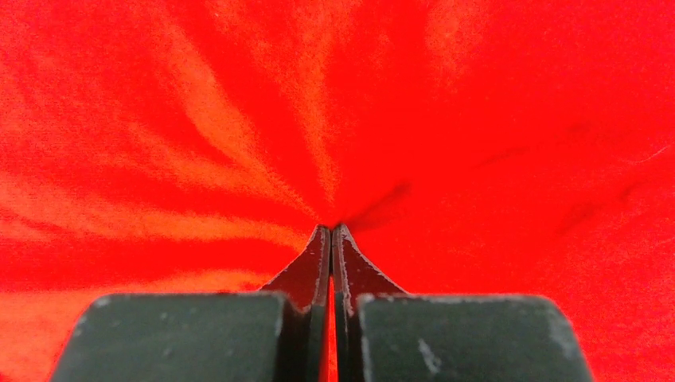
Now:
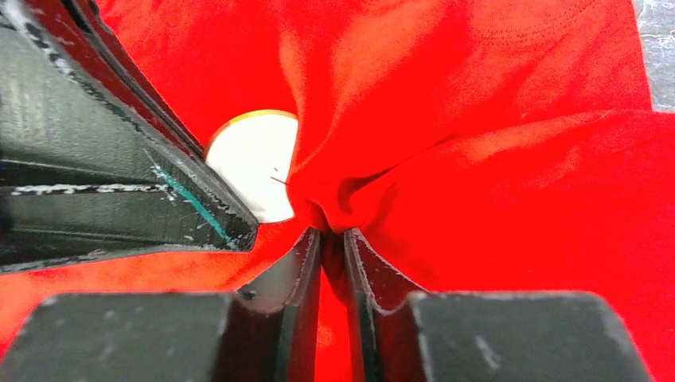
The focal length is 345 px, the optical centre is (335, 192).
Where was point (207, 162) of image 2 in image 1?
moved
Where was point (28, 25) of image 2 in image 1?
out of view
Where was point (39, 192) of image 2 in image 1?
out of view
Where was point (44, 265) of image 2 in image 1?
moved
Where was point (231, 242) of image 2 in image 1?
moved
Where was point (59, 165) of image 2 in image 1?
out of view
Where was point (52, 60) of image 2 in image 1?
out of view
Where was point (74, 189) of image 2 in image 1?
out of view
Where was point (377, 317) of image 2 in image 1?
on the gripper
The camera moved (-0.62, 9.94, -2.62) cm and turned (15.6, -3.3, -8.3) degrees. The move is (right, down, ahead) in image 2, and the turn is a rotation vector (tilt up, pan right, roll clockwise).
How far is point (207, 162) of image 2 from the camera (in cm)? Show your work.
In image 1: it moved, so can't triangulate
Depth ≈ 11.0 cm
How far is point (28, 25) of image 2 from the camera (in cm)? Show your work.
In image 1: out of view, so can't triangulate
Depth ≈ 6.7 cm
